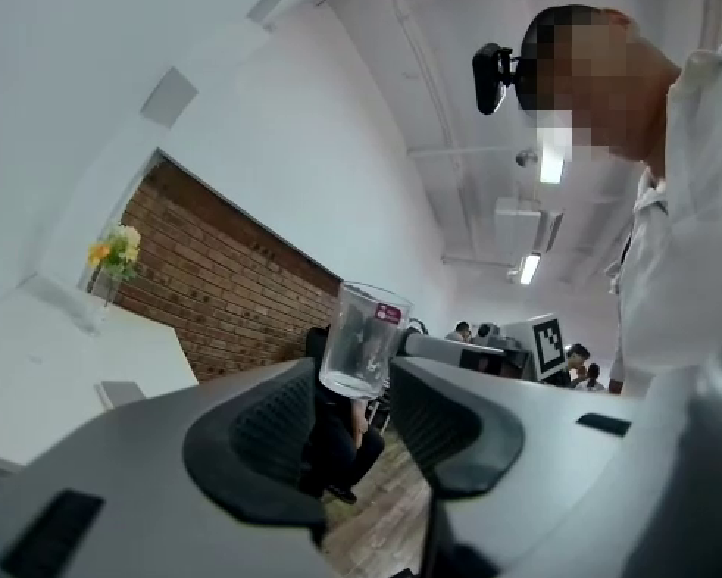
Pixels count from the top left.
> Is the spot at (212,118) nearer the camera than the spot at (494,381), or is it the reverse?
spot at (494,381)
> What's the 3D distance the spot at (356,244) to the spot at (537,206), in m? Just the number.
2.02
> Does the spot at (188,268) appear deeper in the image than the spot at (356,244)? True or false?
False
> How far would I have to move to get from the spot at (212,118) to the spot at (188,268) in a straight line, in m? Just the number.
0.76
> Determine whether the spot at (303,209) is located at a distance greater than 2.7 m from the camera. True or false?
False
> Is the spot at (531,256) more than 4 m from where the picture was taken? True or false?
False
> From the camera, how far is the spot at (537,206), in m? Just the number.
1.95
